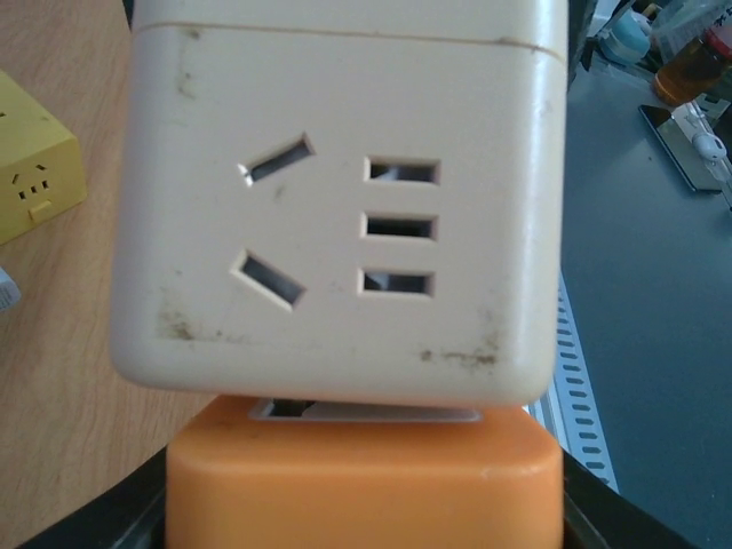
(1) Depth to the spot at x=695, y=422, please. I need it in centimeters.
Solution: Estimated at 41.0 centimeters.
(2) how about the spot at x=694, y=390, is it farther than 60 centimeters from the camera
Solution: No.
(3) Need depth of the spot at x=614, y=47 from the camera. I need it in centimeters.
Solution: Somewhere near 72.9 centimeters.
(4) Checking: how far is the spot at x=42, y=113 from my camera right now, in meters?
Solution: 0.238 meters or so.
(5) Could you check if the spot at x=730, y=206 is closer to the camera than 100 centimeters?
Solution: Yes.
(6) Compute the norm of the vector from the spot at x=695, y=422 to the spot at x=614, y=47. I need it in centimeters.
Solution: Somewhere around 60.9 centimeters.
